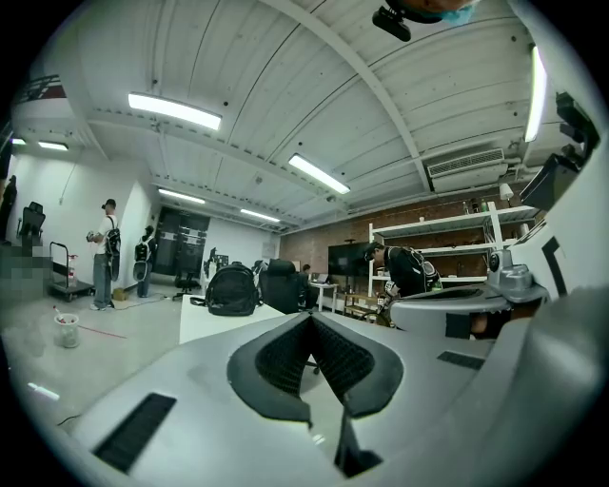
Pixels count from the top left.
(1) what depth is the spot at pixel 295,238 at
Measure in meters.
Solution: 5.534
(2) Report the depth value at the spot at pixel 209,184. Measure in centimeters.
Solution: 302.3
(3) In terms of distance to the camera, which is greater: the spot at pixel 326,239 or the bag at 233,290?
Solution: spot at pixel 326,239
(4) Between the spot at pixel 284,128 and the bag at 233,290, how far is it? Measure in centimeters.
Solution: 203.2
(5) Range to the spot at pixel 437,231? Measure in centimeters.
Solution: 207.6
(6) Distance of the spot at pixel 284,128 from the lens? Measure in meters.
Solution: 1.645
